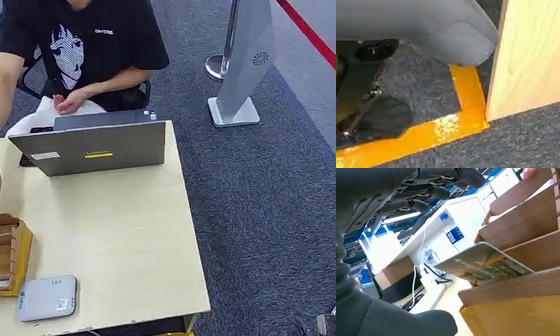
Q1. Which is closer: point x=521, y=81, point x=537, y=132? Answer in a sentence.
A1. Point x=521, y=81 is the nearer one.

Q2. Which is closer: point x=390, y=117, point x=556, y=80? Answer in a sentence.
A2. Point x=556, y=80 is the nearer one.

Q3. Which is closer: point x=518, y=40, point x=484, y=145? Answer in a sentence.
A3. Point x=518, y=40 is the nearer one.

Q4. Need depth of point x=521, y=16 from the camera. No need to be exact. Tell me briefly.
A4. Around 17 inches.

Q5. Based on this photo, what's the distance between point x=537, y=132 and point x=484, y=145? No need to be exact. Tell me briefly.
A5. Just about 5 inches.

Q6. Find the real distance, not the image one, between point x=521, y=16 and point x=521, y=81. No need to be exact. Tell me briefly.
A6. Best guess: 8 inches.

